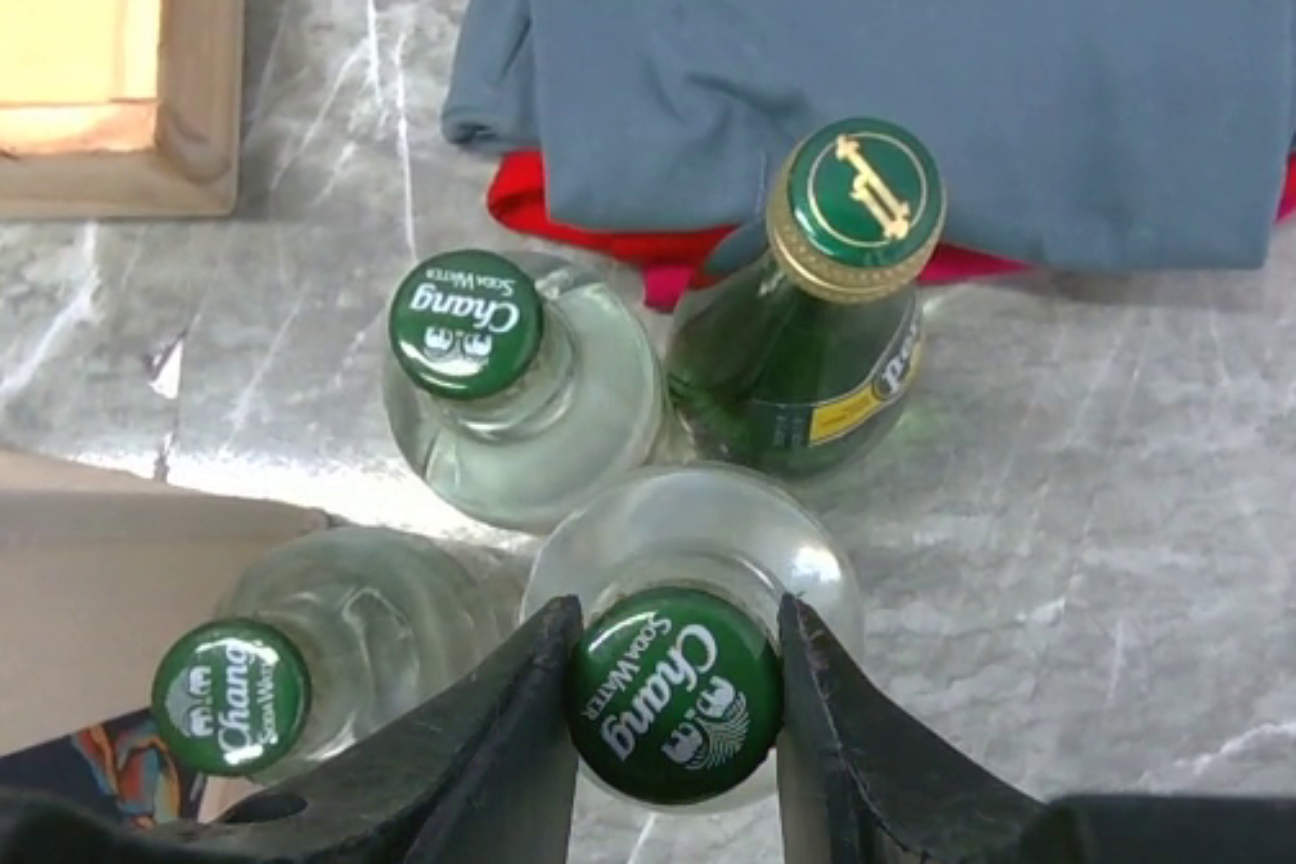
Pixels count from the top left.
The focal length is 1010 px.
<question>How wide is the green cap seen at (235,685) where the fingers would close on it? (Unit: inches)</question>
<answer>1.0</answer>
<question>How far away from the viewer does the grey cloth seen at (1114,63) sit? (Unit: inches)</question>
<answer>12.0</answer>
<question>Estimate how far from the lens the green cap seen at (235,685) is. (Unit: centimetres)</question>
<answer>16.9</answer>
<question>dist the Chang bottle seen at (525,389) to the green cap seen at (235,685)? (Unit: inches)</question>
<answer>2.8</answer>
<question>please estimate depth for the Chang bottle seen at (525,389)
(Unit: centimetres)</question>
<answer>18.6</answer>
